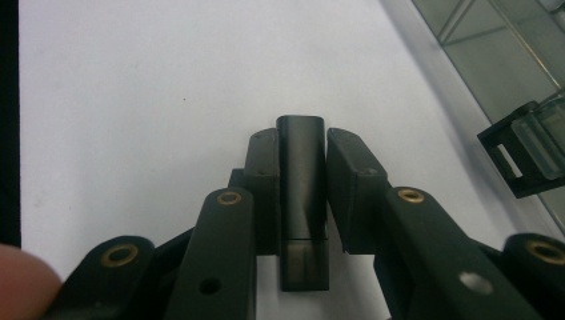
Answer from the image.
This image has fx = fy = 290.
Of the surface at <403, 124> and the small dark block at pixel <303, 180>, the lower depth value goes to the small dark block at pixel <303, 180>.
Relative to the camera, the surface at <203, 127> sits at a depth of 11.8 cm.
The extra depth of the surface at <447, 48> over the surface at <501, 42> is 2.9 cm.
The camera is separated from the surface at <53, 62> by 13.1 cm.
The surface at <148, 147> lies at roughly 11.6 cm from the camera.
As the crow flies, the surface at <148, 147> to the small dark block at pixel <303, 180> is 6.5 cm.
